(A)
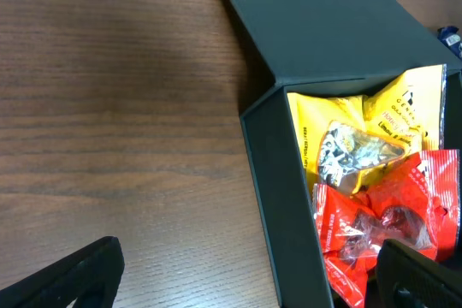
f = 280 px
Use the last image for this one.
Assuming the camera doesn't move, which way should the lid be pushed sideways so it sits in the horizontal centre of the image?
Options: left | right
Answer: left
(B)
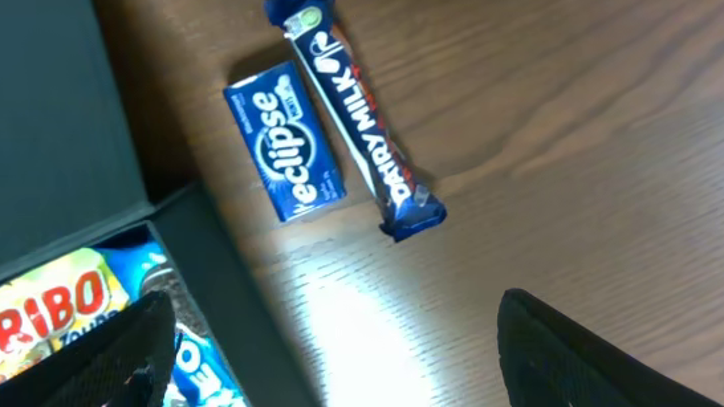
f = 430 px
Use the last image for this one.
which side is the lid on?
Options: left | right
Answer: left
